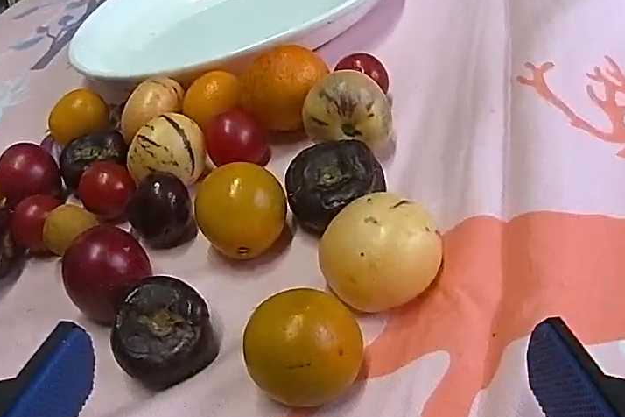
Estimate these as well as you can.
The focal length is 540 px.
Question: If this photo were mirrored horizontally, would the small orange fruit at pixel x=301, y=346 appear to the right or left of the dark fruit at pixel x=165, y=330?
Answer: Left

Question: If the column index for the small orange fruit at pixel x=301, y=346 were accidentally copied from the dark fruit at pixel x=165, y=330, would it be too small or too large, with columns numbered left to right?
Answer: Too small

